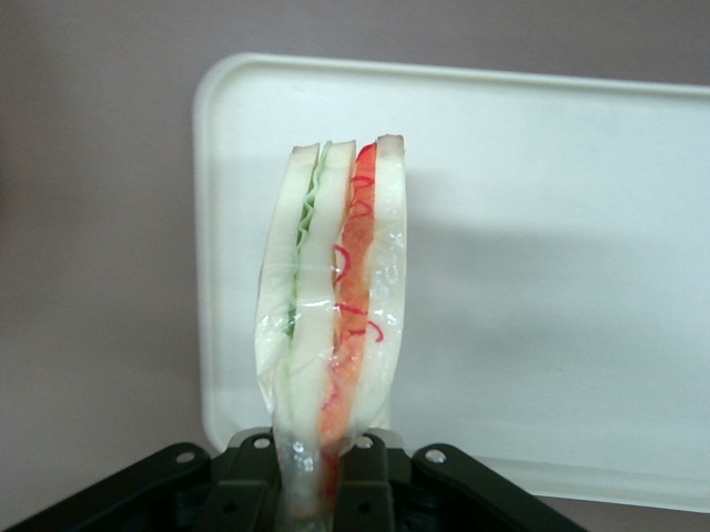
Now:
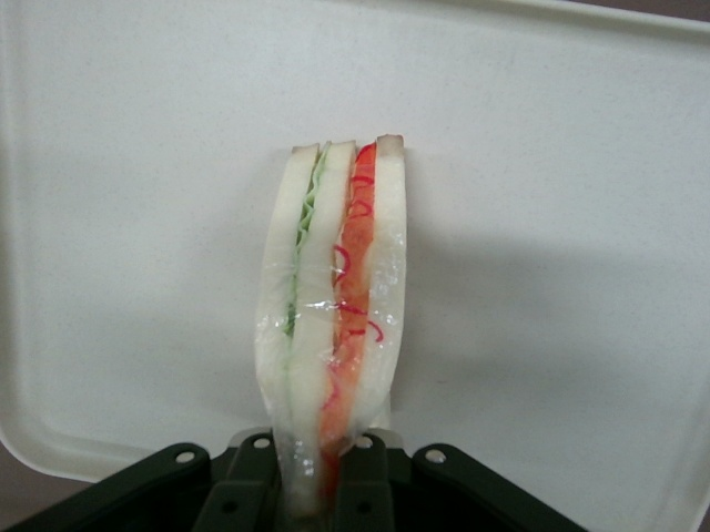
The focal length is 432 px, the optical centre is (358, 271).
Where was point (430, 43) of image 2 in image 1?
[553, 117]
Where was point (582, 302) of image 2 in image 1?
[674, 301]
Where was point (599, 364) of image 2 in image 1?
[688, 348]
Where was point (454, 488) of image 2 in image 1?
on the gripper
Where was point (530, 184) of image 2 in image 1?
[631, 215]
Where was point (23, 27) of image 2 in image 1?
[241, 128]
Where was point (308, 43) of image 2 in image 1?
[459, 123]
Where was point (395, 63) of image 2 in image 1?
[526, 133]
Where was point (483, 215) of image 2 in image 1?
[594, 241]
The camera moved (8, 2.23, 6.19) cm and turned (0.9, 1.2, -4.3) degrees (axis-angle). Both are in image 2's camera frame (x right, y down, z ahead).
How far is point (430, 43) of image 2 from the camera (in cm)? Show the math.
In image 1: (553, 117)
Lens distortion: small
Without the rotation = (553, 117) rotated by (-0.9, -1.2, 4.3) degrees = (552, 140)
Parallax in x = 552 - 430 = 122 px
Pixels from centre = 552 - 358 = 194 px
Depth = (focal length × move right - pixels from centre × move ahead) / parallax = (432 × 8 - 194 × 6.19) / 122 = (3456 - 1200.86) / 122 = 2255.14 / 122 = 18.5 cm
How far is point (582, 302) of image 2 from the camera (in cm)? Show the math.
In image 1: (674, 301)
Lens distortion: small
Without the rotation = (674, 301) rotated by (-0.9, -1.2, 4.3) degrees = (657, 330)
Parallax in x = 657 - 582 = 75 px
Pixels from centre = 657 - 358 = 299 px
Depth = (focal length × move right - pixels from centre × move ahead) / parallax = (432 × 8 - 299 × 6.19) / 75 = (3456 - 1850.81) / 75 = 1605.19 / 75 = 21.4 cm
